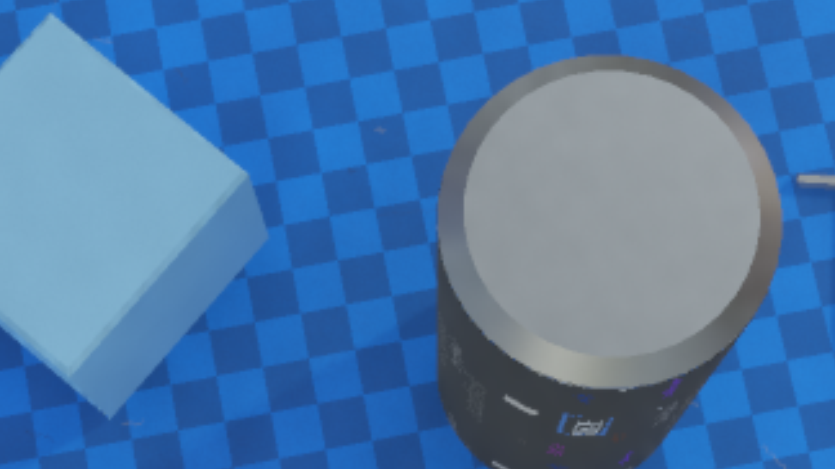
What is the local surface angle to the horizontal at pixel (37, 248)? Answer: 0 degrees.
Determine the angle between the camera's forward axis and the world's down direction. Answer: 14 degrees.
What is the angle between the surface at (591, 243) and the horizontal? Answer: 0 degrees.
